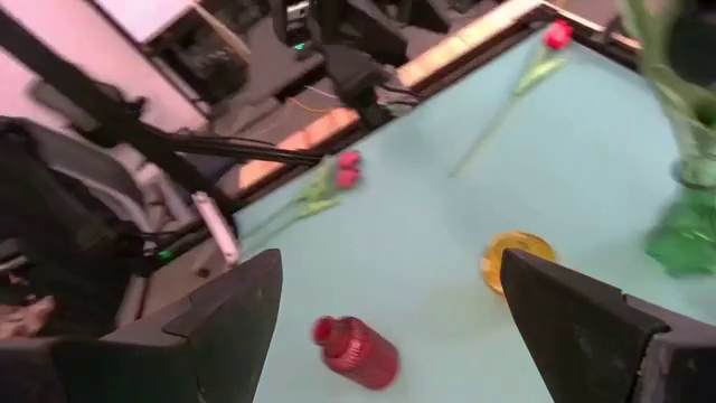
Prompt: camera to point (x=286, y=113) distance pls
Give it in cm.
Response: 282.3

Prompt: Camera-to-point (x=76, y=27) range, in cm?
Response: 279.8

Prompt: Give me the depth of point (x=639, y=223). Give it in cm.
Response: 39.8

